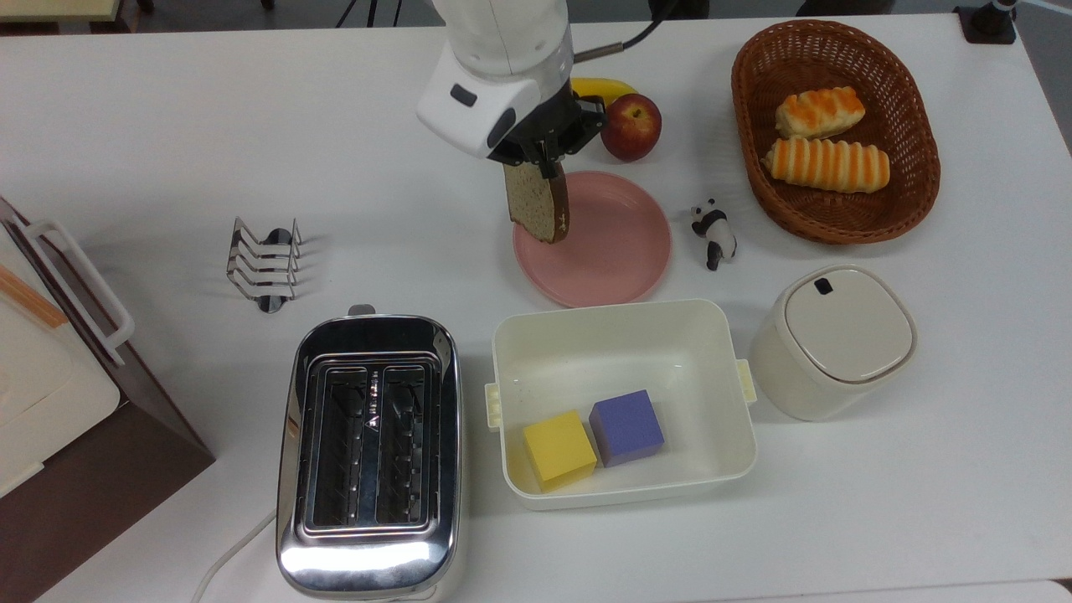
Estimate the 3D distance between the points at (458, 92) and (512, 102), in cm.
4.1
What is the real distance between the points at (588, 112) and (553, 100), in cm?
8.0
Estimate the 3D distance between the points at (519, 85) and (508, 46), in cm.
3.6
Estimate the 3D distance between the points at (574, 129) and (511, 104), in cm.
17.4
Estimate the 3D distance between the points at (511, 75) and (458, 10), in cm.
7.1
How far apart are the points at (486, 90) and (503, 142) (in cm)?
15.8
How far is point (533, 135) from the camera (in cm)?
61.7
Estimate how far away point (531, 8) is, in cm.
47.1
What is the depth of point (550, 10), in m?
0.493
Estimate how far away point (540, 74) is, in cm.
53.4
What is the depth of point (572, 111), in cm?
64.1
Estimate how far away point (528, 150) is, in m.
0.679
